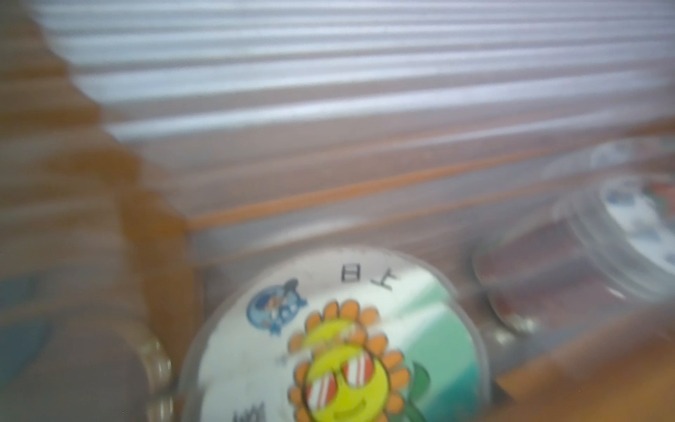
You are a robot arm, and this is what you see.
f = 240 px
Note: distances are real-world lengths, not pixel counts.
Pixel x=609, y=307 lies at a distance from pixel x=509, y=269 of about 2 in.
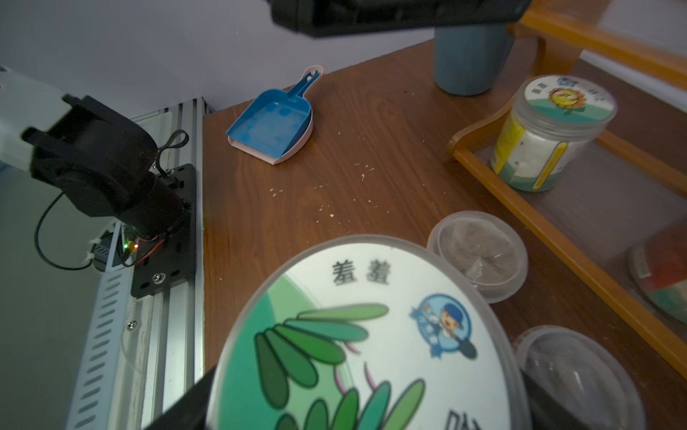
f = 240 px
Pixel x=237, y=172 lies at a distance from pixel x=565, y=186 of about 19 in.
